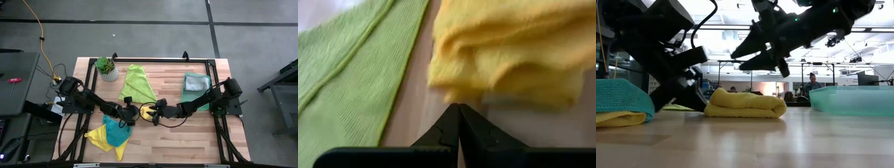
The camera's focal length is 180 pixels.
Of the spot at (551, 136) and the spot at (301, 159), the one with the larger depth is the spot at (301, 159).
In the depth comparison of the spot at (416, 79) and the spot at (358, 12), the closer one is the spot at (416, 79).
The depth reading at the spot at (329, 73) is 15 centimetres.
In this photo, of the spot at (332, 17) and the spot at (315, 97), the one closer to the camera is the spot at (315, 97).
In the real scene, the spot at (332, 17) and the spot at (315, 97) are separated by 10 centimetres, point to point.
